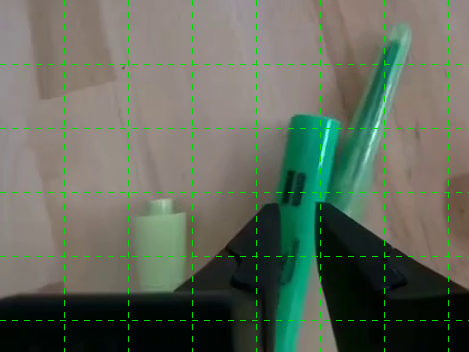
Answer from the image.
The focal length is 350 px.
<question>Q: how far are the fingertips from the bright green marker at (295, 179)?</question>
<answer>About 1.5 cm</answer>
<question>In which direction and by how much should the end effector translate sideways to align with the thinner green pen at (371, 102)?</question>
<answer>Right 2.8 cm</answer>
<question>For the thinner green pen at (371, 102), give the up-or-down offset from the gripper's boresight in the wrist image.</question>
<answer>Up 2.8 cm</answer>
